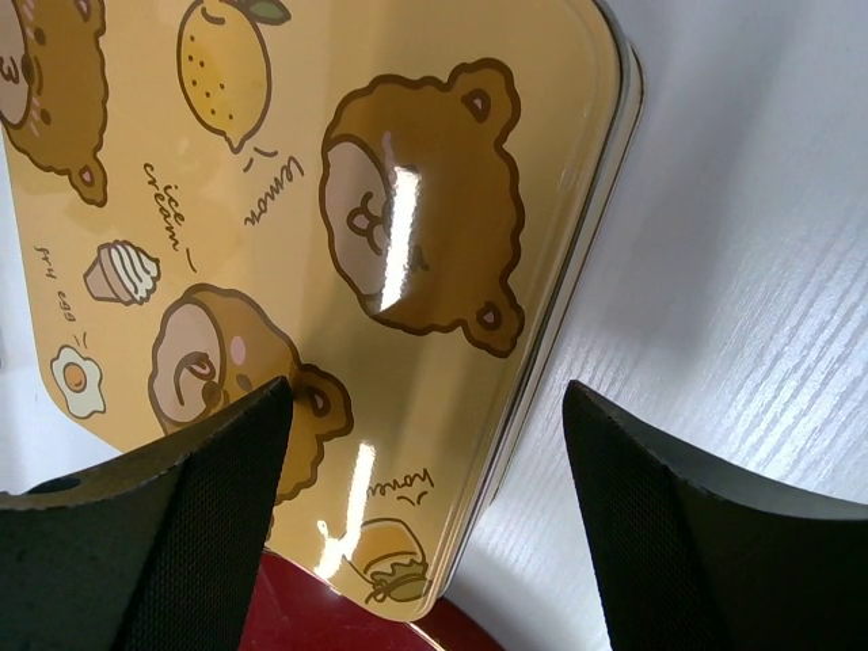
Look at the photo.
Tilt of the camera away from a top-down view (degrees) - 33°
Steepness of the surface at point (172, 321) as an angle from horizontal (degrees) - 1°
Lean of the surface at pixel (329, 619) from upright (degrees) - 90°
